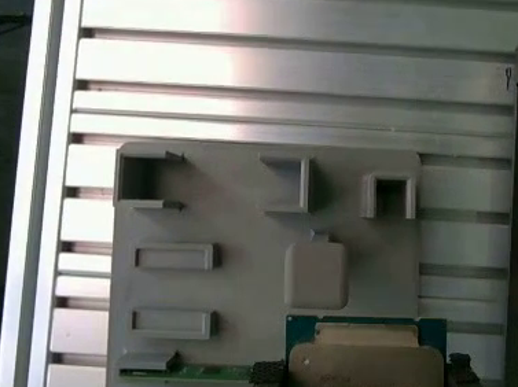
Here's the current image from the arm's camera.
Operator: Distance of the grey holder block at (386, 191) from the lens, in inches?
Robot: 15.0
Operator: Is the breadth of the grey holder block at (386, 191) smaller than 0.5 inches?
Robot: No.
